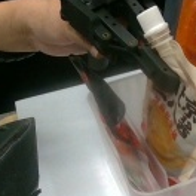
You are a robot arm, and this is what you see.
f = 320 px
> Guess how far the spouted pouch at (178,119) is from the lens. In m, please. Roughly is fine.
0.25 m
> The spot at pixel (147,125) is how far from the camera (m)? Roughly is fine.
0.31 m
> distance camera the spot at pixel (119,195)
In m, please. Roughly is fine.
0.35 m
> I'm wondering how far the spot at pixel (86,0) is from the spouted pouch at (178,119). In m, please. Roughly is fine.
0.12 m
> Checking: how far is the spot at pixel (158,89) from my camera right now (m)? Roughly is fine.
0.28 m
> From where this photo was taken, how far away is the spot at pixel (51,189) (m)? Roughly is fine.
0.38 m
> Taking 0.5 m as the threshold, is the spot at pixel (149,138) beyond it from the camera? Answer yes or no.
No
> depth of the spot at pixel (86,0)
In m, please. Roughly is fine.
0.28 m
